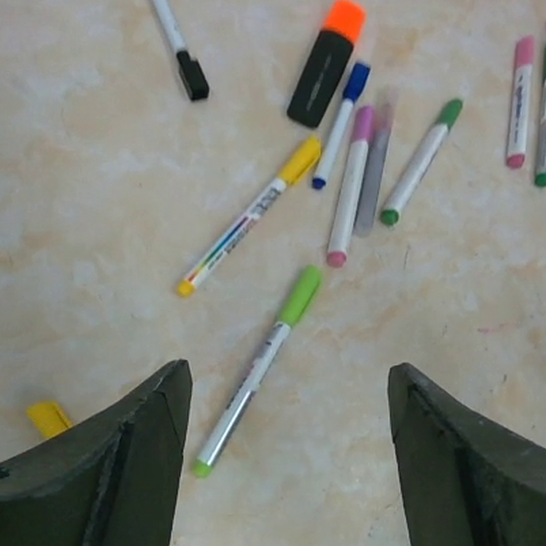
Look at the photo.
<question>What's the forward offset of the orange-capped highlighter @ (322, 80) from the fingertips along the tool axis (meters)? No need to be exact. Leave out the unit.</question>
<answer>0.27</answer>
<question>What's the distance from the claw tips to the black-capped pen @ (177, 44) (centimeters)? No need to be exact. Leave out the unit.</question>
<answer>29</answer>
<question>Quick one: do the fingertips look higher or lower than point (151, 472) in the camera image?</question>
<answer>higher</answer>
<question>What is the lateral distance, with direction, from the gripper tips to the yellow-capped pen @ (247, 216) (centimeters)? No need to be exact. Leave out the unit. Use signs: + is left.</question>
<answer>3</answer>
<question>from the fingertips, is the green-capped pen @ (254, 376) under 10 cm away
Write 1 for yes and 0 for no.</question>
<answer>0</answer>
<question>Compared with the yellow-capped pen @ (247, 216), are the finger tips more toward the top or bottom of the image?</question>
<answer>bottom</answer>
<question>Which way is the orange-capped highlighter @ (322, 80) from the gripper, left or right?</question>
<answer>right</answer>
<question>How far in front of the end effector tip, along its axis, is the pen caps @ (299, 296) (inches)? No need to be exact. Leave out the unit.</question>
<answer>5</answer>
